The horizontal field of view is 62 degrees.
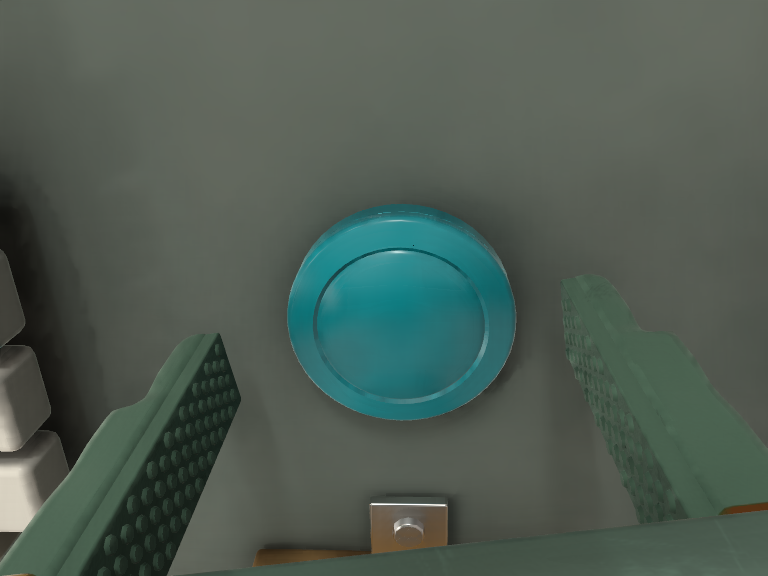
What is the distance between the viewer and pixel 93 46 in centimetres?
14.6

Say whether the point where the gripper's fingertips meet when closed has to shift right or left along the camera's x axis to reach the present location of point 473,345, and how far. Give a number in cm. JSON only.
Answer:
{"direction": "right", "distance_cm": 2.0}

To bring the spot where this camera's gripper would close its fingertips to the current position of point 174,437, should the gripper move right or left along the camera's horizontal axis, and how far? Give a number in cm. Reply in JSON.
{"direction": "left", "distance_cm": 4.2}

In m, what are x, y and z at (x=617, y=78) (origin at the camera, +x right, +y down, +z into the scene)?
(0.053, -0.047, 0.143)

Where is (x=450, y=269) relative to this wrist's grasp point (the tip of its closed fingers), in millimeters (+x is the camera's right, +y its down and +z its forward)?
(14, -17, -1)

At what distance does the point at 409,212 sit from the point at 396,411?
0.177 ft

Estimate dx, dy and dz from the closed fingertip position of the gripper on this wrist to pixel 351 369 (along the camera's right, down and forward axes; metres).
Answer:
(-0.010, 0.008, 0.011)

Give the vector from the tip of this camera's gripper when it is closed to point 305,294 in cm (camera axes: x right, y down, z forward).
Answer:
(-2.1, -1.1, 0.4)

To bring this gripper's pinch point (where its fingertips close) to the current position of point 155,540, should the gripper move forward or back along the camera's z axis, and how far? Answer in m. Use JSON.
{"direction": "back", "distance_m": 0.045}

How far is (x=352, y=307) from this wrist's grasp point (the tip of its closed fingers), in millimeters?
13

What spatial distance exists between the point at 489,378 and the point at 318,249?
0.181 feet

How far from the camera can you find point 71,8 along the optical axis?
0.14m

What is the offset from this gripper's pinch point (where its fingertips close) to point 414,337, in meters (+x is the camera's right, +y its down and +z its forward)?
(0.006, -0.001, 0.006)

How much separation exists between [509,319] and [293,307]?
0.05m

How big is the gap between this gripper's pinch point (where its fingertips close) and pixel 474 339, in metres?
0.02

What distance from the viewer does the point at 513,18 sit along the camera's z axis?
13.9 centimetres

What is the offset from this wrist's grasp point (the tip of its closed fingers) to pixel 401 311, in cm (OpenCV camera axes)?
(0.2, -0.7, 0.3)

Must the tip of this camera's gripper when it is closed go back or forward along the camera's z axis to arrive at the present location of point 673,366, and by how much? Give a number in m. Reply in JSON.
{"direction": "back", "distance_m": 0.048}

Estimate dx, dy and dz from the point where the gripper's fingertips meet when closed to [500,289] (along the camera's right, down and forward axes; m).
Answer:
(0.026, -0.013, 0.001)

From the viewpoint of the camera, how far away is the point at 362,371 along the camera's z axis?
16.3 cm
